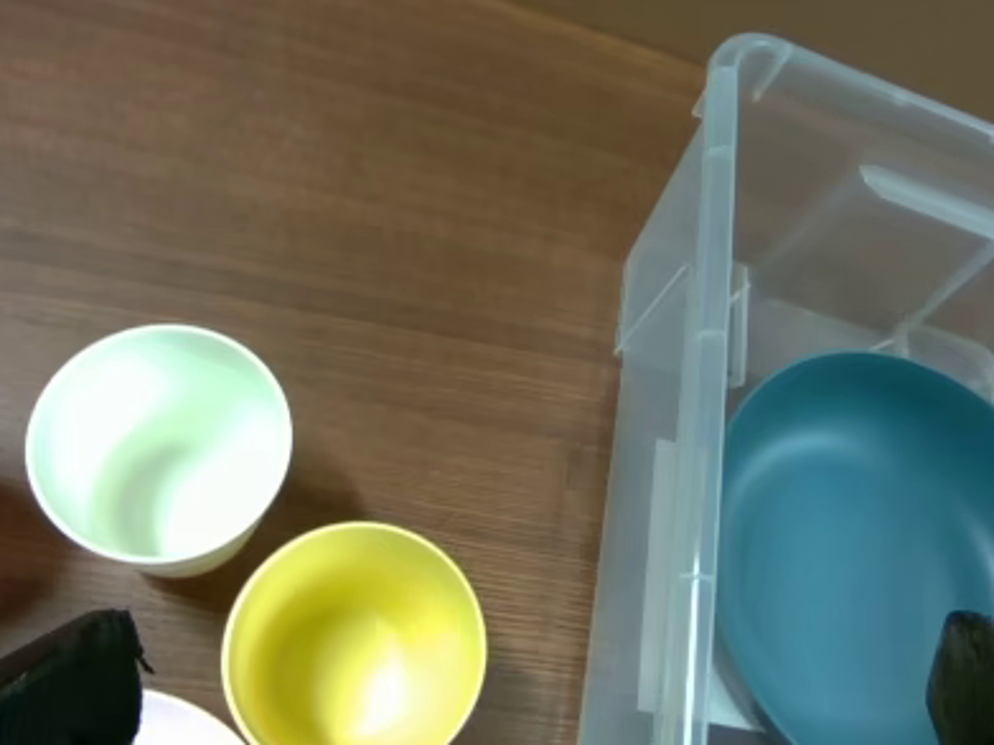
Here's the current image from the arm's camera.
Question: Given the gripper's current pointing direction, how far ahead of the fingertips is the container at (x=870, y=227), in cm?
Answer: Looks like 32.2cm.

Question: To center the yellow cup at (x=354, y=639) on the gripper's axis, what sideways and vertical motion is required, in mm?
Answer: Shift 71mm left and 161mm down.

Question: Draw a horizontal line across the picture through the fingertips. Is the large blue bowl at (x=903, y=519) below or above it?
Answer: In the picture, the large blue bowl at (x=903, y=519) is above the fingertips.

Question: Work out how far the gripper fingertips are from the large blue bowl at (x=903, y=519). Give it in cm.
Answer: The large blue bowl at (x=903, y=519) is 35.1cm away.

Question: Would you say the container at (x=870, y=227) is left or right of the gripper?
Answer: Confirmed: right.

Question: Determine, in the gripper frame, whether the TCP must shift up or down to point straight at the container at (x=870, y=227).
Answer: Move the gripper down.

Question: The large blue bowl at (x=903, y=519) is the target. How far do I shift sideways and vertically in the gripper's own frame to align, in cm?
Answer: You'd move 17.4cm right and 17.2cm down.

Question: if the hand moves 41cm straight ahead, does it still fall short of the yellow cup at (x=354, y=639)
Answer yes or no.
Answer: no

